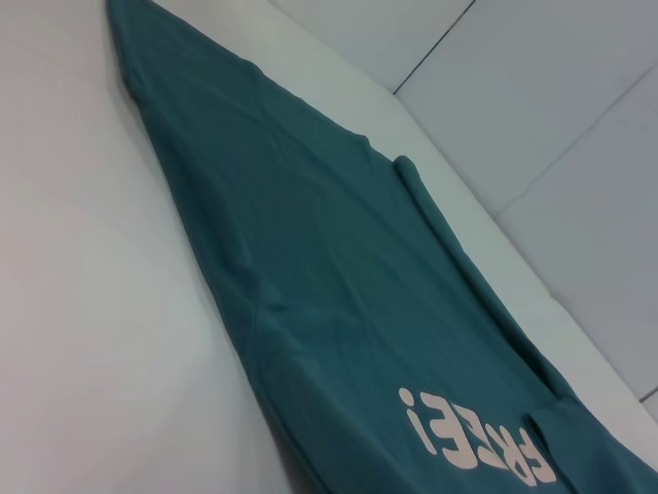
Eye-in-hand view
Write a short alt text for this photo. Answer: A dark teal garment with pale lettering lies spread on a white surface.
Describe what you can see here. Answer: A dark teal piece of clothing with pale printed letters is laid out on a smooth white surface, with pale grey panels behind it.
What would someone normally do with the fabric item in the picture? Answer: Wear it as clothing
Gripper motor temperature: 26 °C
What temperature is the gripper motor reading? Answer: 26 °C
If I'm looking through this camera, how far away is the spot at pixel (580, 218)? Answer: 1025 millimetres
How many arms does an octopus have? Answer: Eight
